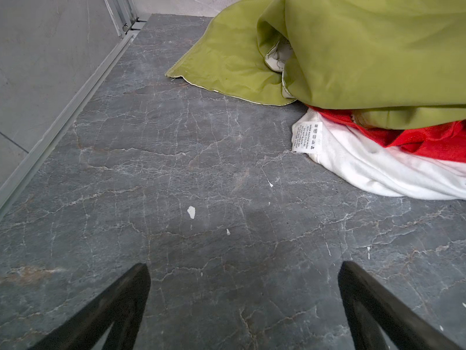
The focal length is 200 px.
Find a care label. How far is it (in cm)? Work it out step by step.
Position in the image: (306, 130)
Endpoints: (306, 153), (307, 121)
Size in the image = √((307 - 306)² + (153 - 121)²) = 32 px
True size ≈ 2.8 cm
Depth = focal length · true size / size in the image = 200 · 2.8 / 32 = 17.5 cm
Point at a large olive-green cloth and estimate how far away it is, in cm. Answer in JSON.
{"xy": [420, 63], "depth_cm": 12.6}
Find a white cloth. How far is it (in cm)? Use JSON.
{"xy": [387, 171], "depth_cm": 16.2}
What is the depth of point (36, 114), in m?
0.250
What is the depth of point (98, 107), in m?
0.221
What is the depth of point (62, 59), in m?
0.276
